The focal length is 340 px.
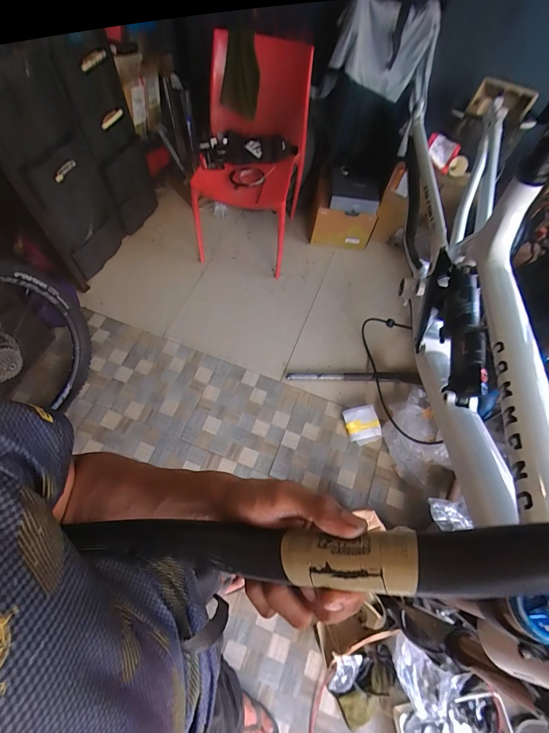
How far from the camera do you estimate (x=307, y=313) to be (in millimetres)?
1782

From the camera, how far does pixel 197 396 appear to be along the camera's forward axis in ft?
4.960

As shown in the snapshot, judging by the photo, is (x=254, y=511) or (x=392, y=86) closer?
(x=254, y=511)

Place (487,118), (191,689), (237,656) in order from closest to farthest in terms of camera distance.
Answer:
1. (191,689)
2. (487,118)
3. (237,656)

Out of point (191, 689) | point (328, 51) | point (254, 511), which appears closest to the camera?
point (254, 511)

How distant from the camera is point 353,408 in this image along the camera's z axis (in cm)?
147.8

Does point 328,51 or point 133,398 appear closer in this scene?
point 133,398

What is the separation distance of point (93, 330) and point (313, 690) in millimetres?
1611

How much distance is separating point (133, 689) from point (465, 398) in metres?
0.532

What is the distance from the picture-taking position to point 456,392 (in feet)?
1.759

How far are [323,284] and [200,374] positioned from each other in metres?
0.826

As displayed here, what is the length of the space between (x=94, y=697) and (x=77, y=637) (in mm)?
43

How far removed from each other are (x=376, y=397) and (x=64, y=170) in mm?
1488

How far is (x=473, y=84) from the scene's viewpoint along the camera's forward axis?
1.563m

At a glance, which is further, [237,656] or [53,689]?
[237,656]

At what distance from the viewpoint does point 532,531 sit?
0.180 metres

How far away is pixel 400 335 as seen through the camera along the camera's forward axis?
62.54 inches

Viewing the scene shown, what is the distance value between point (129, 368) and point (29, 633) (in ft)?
4.782

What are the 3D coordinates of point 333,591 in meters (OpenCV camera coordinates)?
(0.038, 0.145, 0.222)

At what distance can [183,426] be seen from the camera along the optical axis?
1466 millimetres

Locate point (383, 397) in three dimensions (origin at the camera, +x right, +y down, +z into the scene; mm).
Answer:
(484, 138, 1527)

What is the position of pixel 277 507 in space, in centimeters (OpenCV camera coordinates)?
(0.2, 10.0, 24.6)

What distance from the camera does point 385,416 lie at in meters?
1.485
